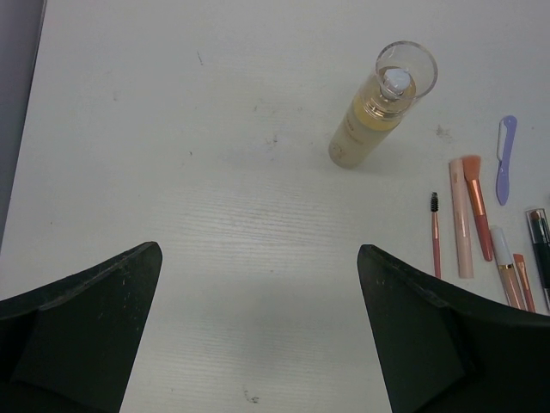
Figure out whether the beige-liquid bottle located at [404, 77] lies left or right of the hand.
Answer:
Right.
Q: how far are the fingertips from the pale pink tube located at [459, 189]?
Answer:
About 31 centimetres.
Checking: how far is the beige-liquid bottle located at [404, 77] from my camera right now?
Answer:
About 22 centimetres.
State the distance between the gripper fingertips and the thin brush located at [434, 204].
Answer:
About 29 centimetres.
